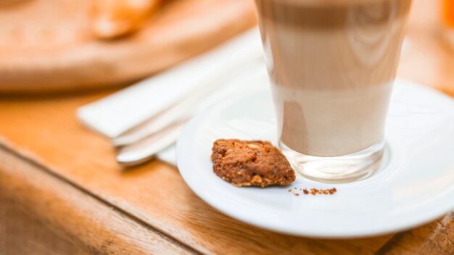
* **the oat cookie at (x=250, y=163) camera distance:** 384 millimeters
